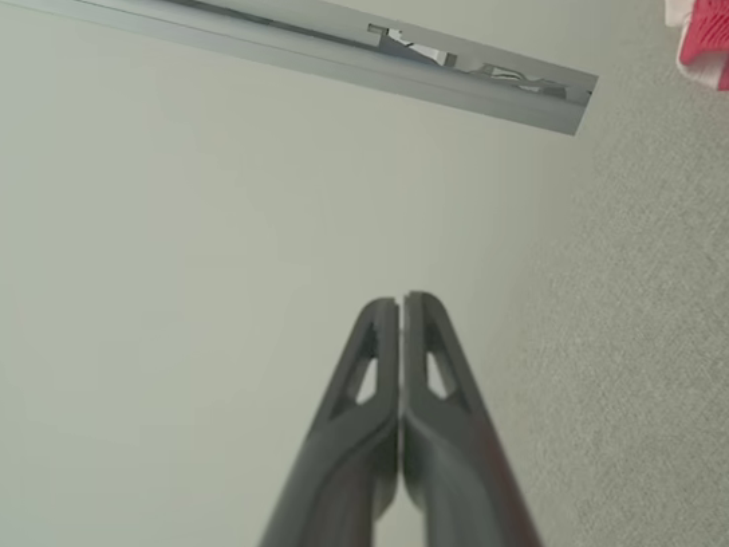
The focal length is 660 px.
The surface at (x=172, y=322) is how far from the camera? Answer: The surface at (x=172, y=322) sits about 87.2 centimeters away.
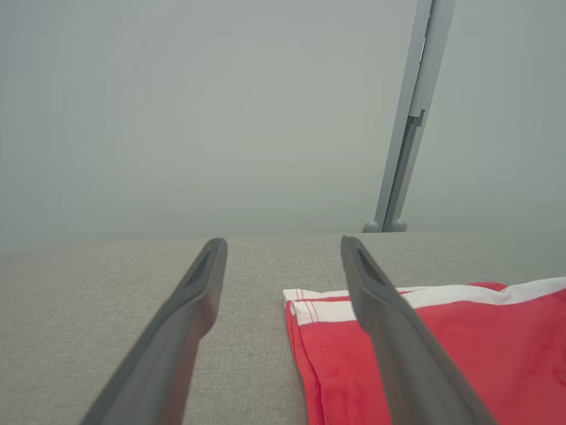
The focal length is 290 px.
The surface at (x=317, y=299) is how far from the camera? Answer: The surface at (x=317, y=299) sits about 25.4 centimeters away.
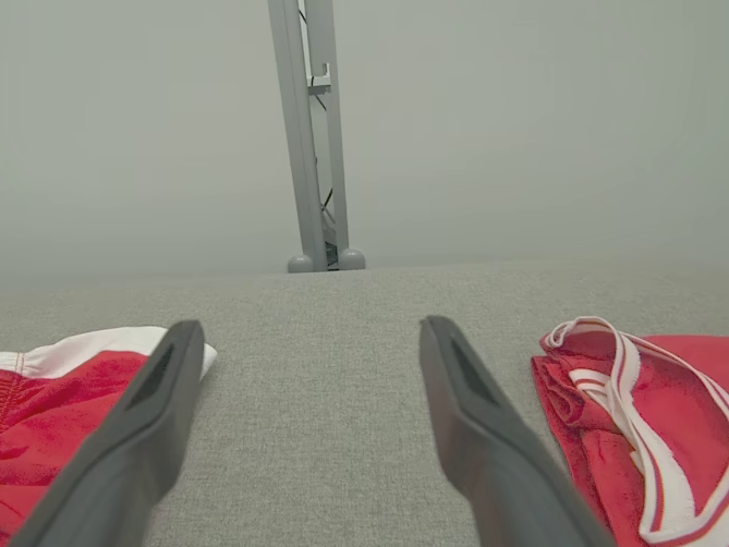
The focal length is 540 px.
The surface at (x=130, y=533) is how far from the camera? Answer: The surface at (x=130, y=533) sits about 6.7 centimeters away.
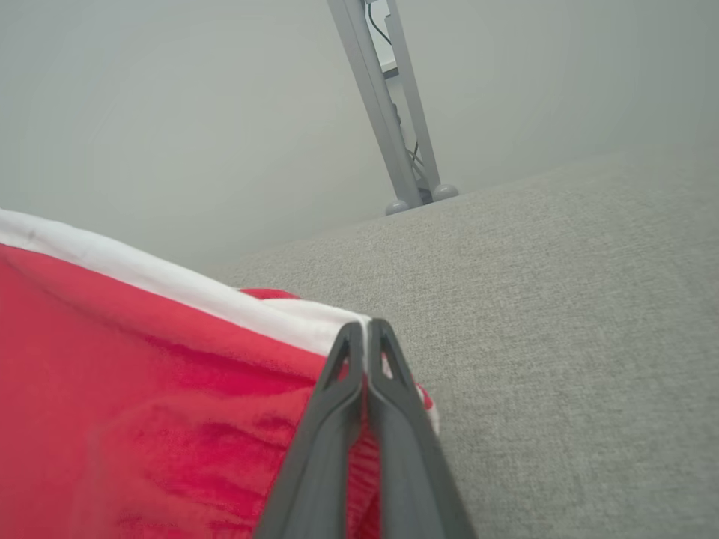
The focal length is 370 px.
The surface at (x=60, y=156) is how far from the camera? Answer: The surface at (x=60, y=156) sits about 60.3 centimeters away.
